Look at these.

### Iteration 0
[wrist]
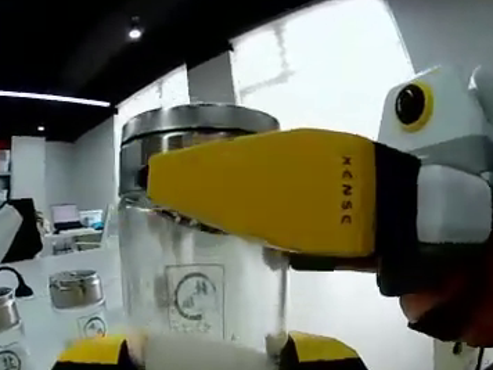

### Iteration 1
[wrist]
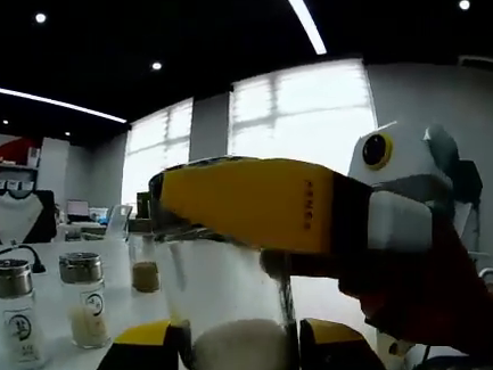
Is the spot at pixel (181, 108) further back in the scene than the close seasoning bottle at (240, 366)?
yes

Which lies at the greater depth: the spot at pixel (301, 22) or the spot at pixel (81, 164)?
the spot at pixel (81, 164)

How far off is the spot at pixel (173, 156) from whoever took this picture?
3.38 m

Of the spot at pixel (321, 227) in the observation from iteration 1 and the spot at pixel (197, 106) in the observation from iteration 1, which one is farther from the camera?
the spot at pixel (197, 106) in the observation from iteration 1

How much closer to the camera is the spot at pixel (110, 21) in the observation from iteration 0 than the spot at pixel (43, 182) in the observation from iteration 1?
1.01 m

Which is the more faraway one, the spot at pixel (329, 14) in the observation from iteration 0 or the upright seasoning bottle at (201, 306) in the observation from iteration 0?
the spot at pixel (329, 14) in the observation from iteration 0

